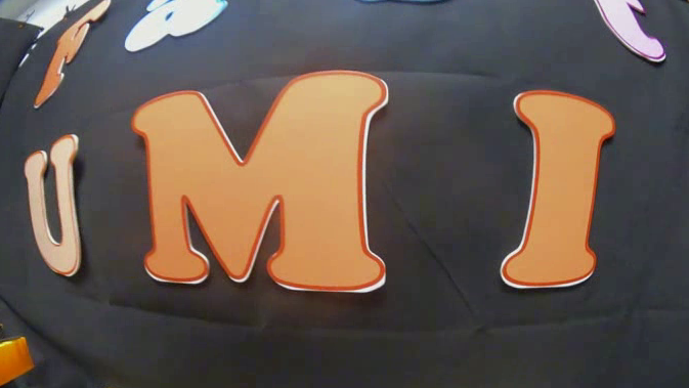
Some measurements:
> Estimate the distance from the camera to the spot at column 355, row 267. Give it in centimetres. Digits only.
39.6
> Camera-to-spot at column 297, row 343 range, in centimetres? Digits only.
42.1
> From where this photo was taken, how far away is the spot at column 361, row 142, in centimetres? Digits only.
38.4
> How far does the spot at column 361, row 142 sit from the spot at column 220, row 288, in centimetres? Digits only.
29.1
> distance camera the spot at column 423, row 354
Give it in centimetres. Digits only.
40.7
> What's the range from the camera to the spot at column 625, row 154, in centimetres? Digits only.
34.9
